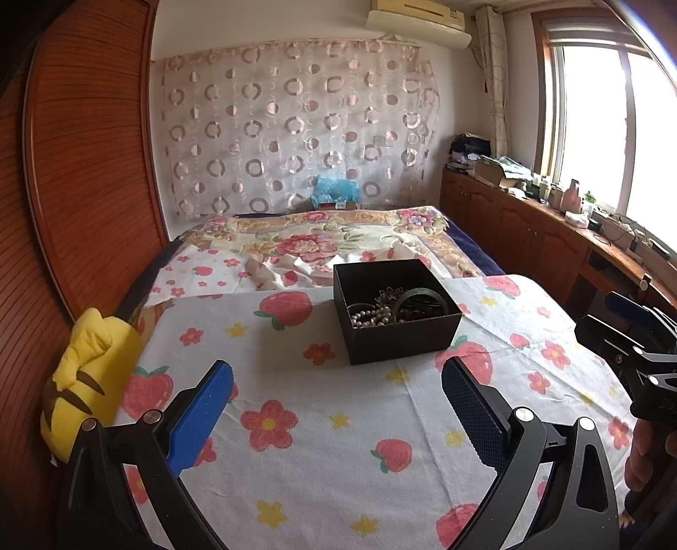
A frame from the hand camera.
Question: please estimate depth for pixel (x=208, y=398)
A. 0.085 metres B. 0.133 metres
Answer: A

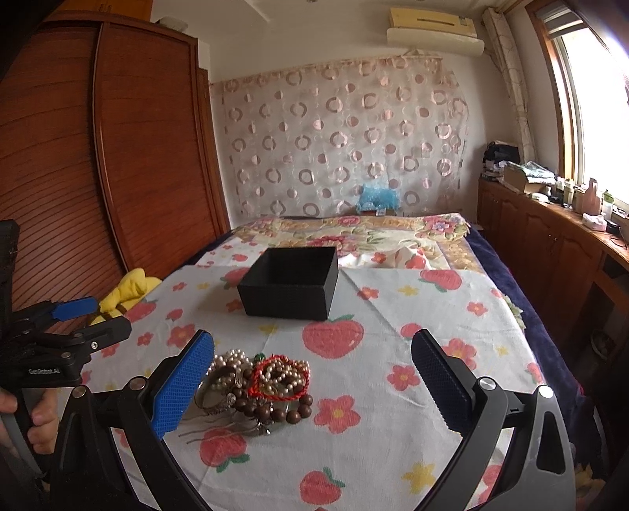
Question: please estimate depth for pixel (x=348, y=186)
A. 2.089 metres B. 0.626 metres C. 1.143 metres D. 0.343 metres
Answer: A

